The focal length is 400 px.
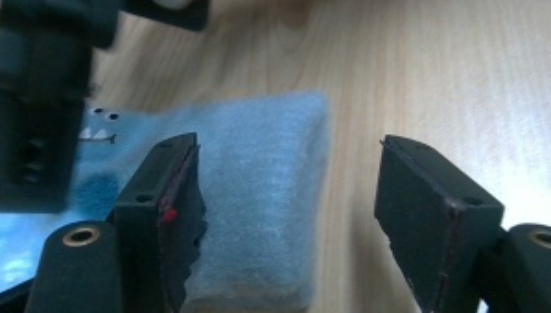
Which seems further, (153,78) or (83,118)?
(153,78)

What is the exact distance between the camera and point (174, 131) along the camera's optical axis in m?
0.14

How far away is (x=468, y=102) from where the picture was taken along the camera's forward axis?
0.14m

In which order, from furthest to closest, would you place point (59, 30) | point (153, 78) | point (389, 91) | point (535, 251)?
1. point (153, 78)
2. point (389, 91)
3. point (59, 30)
4. point (535, 251)

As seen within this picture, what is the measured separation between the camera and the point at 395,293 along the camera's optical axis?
0.11 meters

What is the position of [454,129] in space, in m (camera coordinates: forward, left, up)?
(0.132, -0.057, 0.009)

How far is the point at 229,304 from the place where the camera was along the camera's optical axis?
118 mm

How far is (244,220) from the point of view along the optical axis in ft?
0.31

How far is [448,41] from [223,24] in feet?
0.32

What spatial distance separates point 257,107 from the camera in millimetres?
127

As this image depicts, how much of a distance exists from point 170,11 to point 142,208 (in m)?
0.08

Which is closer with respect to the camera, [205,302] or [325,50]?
[205,302]

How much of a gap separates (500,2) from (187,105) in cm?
12.7

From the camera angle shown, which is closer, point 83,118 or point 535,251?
point 535,251

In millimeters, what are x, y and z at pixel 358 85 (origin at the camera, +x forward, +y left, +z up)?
(150, -30, 26)

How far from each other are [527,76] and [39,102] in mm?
149

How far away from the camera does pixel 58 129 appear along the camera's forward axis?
100 millimetres

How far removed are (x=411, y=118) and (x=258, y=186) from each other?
6.7 cm

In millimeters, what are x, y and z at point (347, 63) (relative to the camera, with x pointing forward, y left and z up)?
(157, -28, 36)

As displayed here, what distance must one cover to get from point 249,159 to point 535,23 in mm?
119

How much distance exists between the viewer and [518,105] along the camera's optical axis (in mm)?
132

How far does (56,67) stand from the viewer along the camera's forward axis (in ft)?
0.30

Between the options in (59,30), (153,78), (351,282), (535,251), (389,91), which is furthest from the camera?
(153,78)
